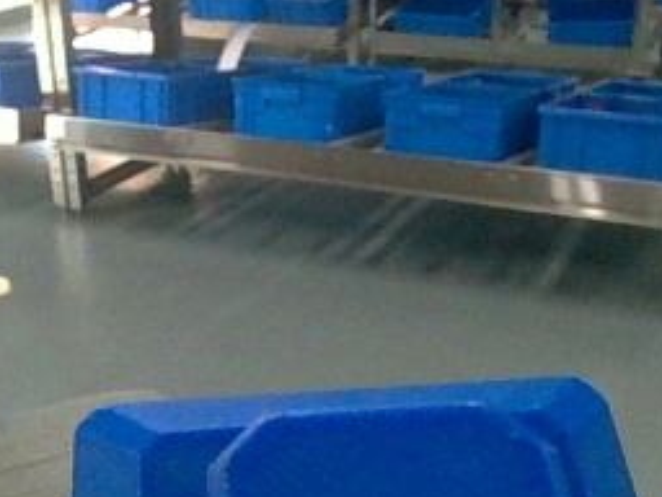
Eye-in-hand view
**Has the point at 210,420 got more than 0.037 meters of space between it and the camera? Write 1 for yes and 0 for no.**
1

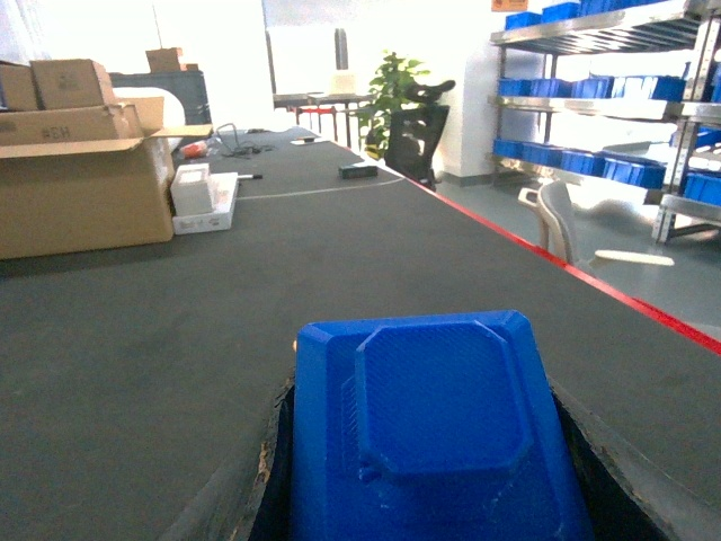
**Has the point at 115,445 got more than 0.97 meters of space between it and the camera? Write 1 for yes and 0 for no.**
0

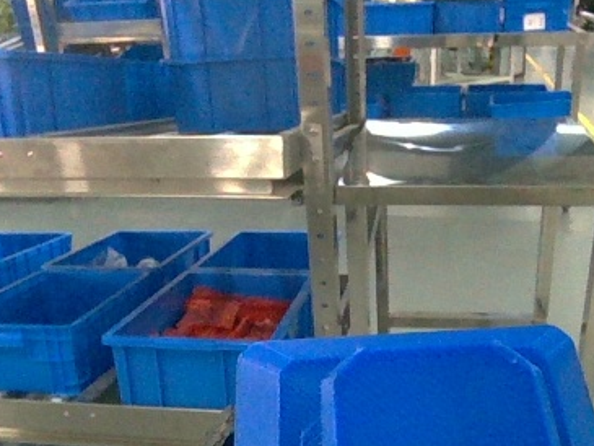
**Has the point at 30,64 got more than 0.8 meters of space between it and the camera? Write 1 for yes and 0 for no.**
1

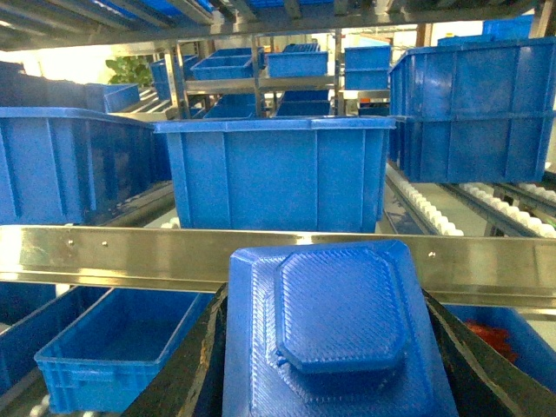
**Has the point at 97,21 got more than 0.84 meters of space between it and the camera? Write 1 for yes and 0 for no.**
1

